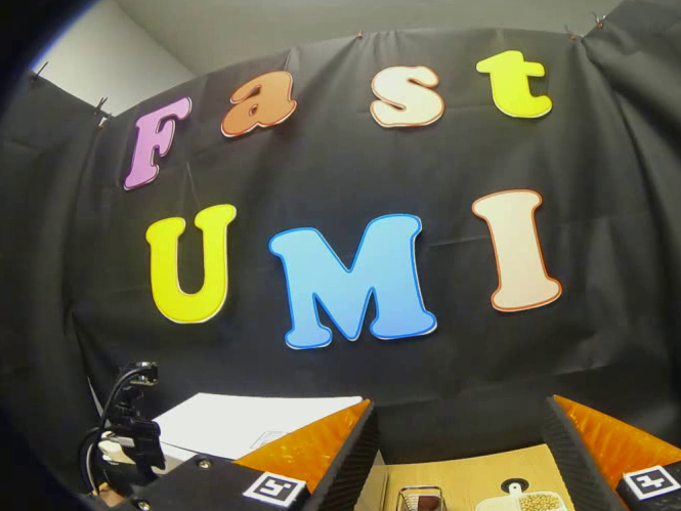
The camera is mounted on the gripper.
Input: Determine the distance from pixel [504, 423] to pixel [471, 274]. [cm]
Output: 39.5 cm or so.
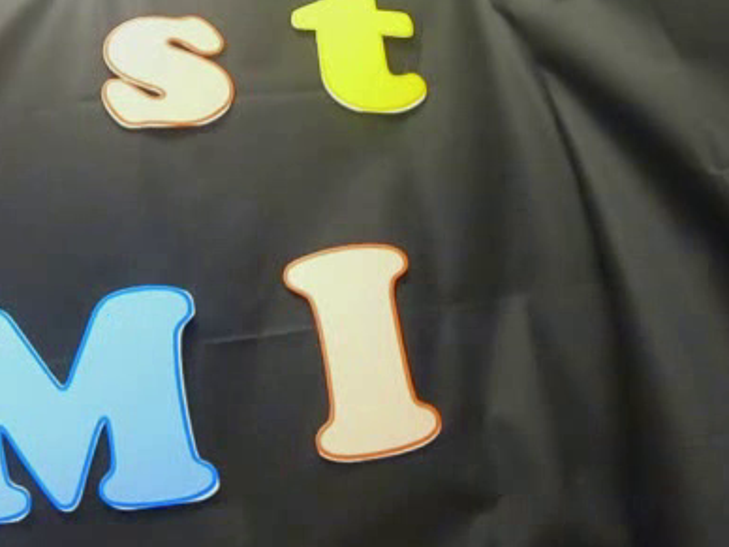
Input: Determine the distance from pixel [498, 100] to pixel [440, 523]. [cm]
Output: 73.1 cm or so.
